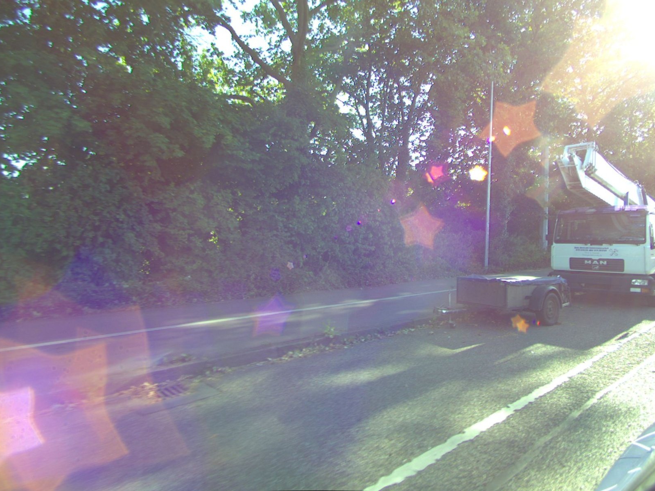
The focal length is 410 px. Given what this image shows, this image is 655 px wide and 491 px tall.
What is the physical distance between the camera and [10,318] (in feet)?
20.0

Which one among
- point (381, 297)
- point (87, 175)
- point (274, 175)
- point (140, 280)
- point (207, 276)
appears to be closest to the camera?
point (87, 175)

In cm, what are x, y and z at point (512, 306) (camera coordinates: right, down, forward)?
(328, 105, 729)

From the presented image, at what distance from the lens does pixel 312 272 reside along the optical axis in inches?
414

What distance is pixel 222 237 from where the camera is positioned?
370 inches

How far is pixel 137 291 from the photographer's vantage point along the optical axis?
7.42 metres

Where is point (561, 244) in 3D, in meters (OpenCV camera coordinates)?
(6.21, -0.03, 10.91)

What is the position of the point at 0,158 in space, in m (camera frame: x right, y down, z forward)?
(-5.76, -1.48, 7.02)

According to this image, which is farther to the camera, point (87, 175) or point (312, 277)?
point (312, 277)

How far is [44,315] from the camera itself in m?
6.38

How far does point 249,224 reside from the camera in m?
10.1

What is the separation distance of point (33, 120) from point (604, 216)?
13436mm

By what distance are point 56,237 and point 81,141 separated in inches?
69.9

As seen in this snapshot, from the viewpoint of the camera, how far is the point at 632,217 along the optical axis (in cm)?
1094

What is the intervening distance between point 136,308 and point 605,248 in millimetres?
10719

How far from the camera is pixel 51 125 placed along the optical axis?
647cm

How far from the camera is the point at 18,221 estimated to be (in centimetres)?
732

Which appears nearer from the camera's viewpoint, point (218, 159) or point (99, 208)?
point (99, 208)

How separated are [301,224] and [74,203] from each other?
506cm

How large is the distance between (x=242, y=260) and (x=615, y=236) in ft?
32.8

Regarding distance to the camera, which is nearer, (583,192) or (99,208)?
(99,208)

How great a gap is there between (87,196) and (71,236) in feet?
2.42

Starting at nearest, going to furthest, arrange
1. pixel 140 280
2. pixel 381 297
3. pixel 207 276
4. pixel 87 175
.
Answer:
pixel 87 175 < pixel 140 280 < pixel 207 276 < pixel 381 297
